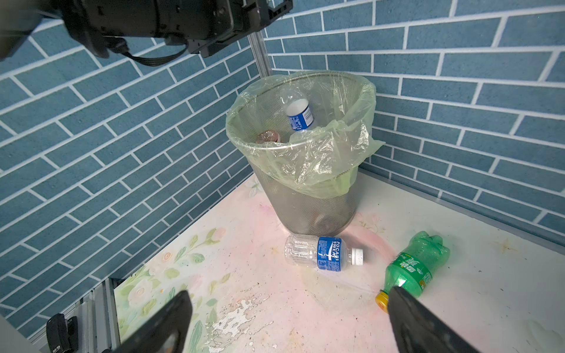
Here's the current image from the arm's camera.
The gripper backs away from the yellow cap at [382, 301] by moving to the left.
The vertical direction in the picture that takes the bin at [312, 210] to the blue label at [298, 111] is up.
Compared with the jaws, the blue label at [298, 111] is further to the right in the image.
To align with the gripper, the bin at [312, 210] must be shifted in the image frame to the left.
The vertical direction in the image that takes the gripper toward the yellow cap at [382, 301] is down.
